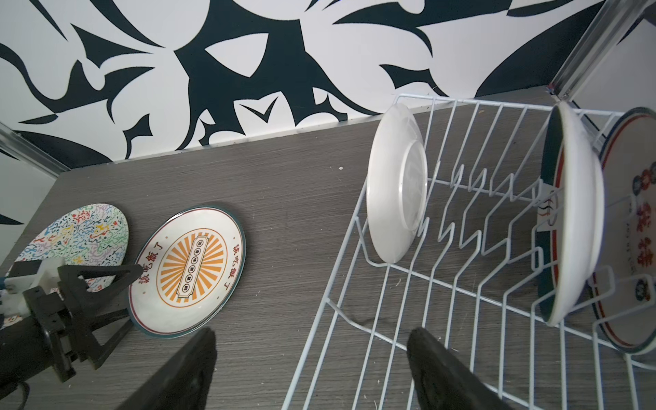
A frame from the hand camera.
What's the distance from my viewpoint to the spot at pixel [260, 246]?
Options: 701 mm | 1281 mm | 384 mm
384 mm
depth of the spot at pixel [313, 180]
Options: 114 mm | 429 mm | 221 mm | 59 mm
429 mm
Along the viewing direction, how far away is the spot at pixel [173, 115]?
Options: 1000 mm | 1963 mm | 260 mm | 510 mm
510 mm
What's the range from the camera to the spot at pixel [90, 220]?
Options: 840 mm | 273 mm | 1474 mm | 479 mm
479 mm
Tell me the distance from the viewpoint to the spot at pixel [196, 190].
Options: 283 mm | 475 mm | 797 mm | 1337 mm
475 mm
Kindly provide the distance between the spot at pixel [90, 220] and the spot at pixel [313, 180].
Options: 833 mm | 1470 mm | 472 mm
472 mm
Estimate how far from the lens the spot at pixel [168, 34] is.
Options: 206 mm | 58 mm | 109 mm | 388 mm
388 mm
